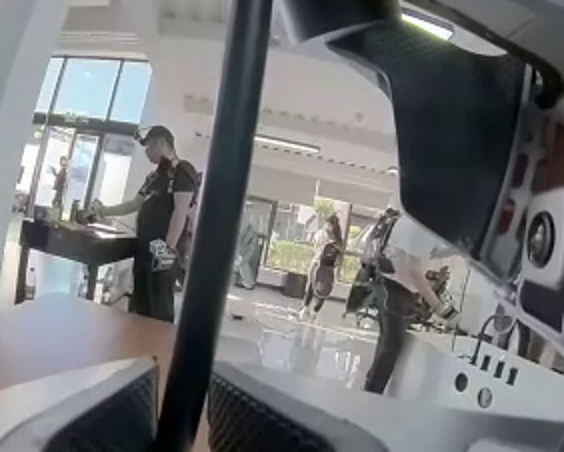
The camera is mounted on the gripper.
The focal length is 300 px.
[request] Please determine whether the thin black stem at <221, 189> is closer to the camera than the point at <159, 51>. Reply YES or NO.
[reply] YES
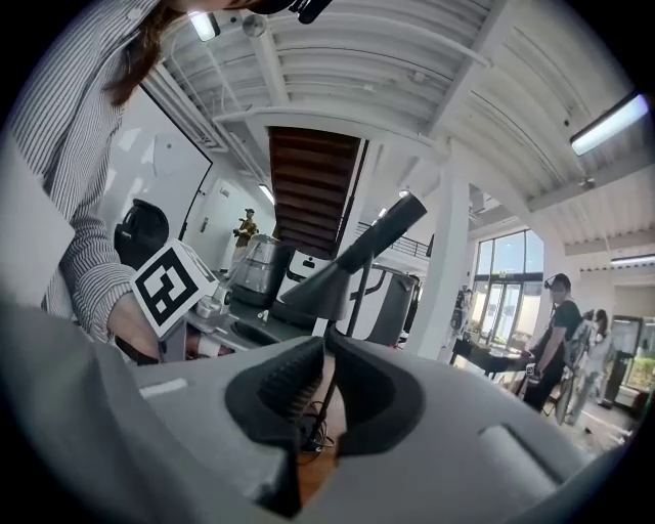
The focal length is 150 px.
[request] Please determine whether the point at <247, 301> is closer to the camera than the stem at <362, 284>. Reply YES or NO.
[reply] NO
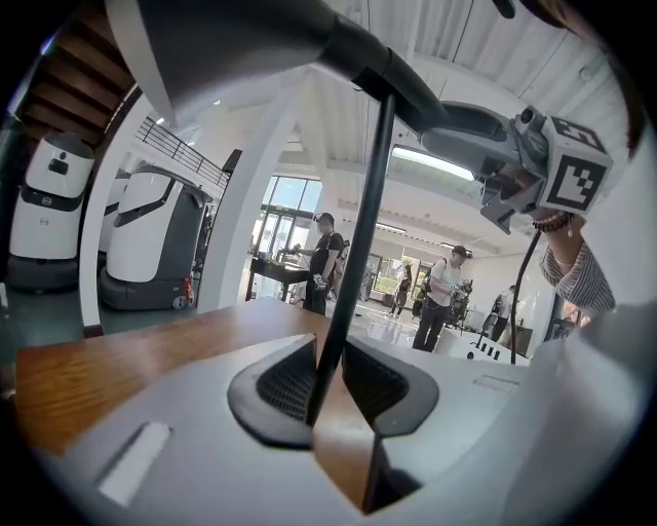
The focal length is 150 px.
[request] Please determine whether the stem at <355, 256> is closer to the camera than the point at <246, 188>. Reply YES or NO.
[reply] YES
